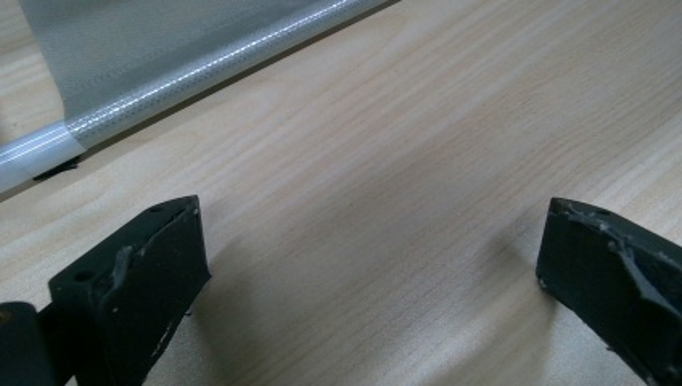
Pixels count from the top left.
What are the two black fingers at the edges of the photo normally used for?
Gripping and picking up objects
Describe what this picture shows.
Two black gripper fingers are held open over a light wood-grain surface, with a translucent grey item with a shiny rolled or tubular edge at the upper left.
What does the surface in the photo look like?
It is a flat, light-coloured surface with a wood-grain pattern.
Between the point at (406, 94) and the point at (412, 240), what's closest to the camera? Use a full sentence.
In the depth comparison of the point at (406, 94) and the point at (412, 240), the closer one is the point at (412, 240).
